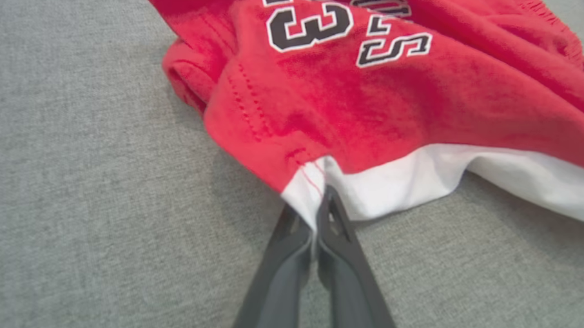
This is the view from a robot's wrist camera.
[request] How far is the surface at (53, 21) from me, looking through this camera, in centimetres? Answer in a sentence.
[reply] The camera is separated from the surface at (53, 21) by 16.1 centimetres.
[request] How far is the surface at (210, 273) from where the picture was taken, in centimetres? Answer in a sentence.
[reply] The range from the camera to the surface at (210, 273) is 10.4 centimetres.
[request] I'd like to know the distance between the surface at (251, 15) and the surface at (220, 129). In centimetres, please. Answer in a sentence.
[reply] distance from the surface at (251, 15) to the surface at (220, 129) is roughly 5.1 centimetres
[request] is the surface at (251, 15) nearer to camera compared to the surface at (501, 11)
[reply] Yes.
